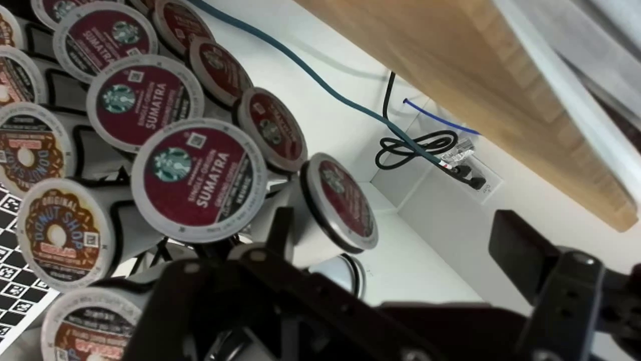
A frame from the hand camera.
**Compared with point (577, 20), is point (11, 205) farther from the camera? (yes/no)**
Yes.

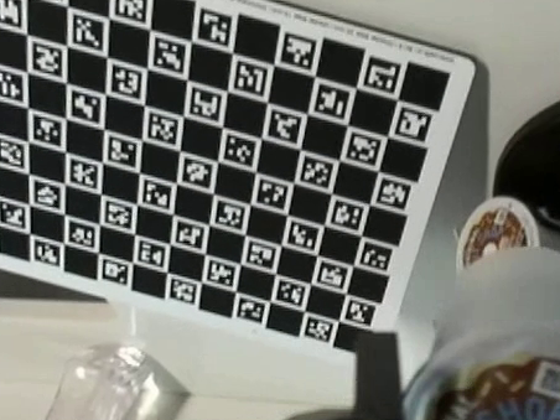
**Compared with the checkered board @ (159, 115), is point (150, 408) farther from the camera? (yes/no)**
Yes.

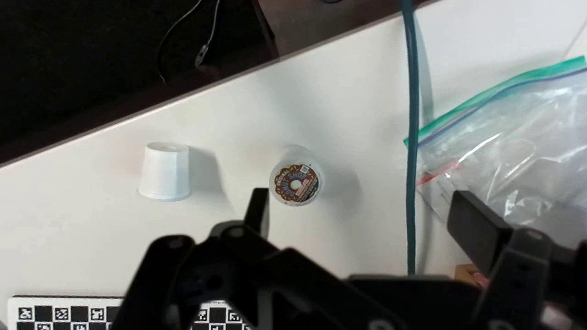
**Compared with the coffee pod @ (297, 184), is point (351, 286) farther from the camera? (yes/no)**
No.

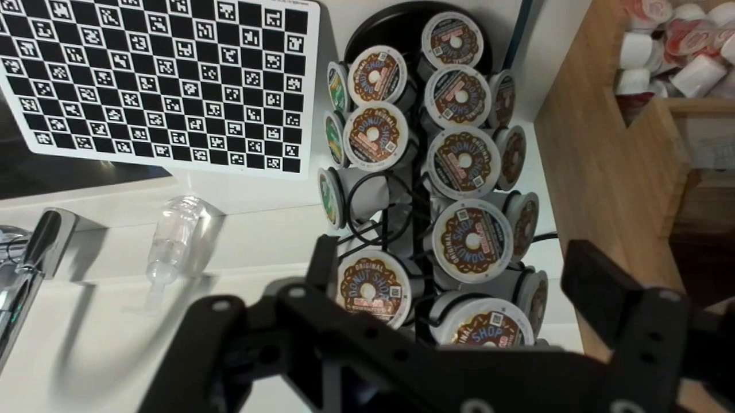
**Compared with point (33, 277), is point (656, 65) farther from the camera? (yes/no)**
No.

